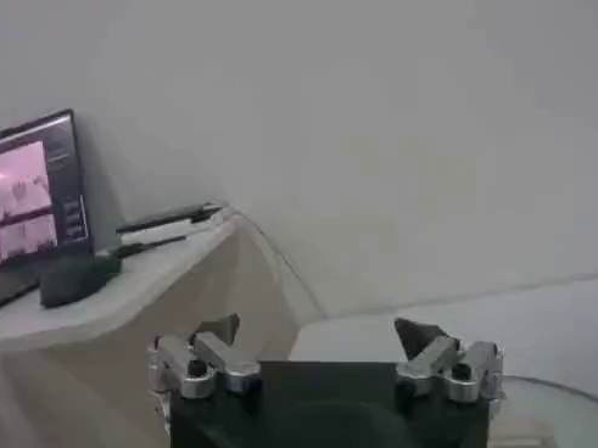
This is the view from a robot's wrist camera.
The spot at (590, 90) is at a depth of 52 centimeters.
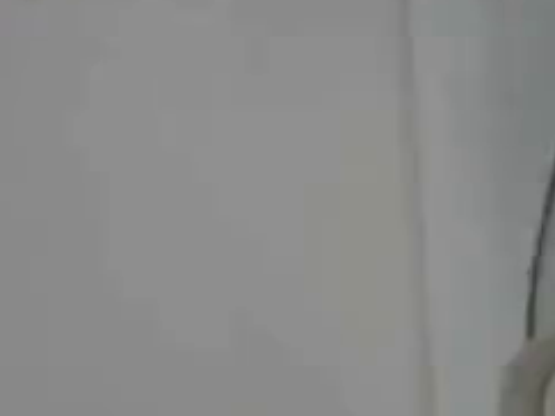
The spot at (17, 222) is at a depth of 53 centimeters.
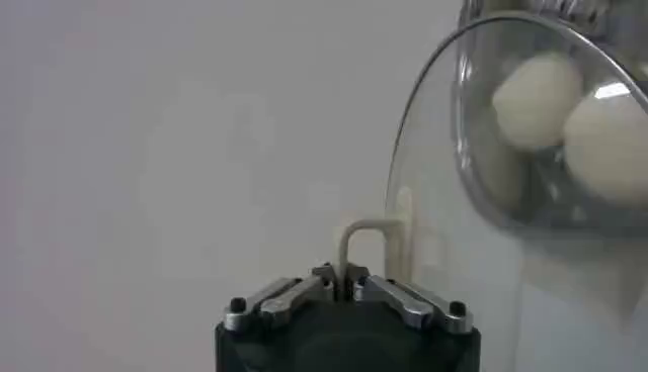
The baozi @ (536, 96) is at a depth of 25 centimeters.
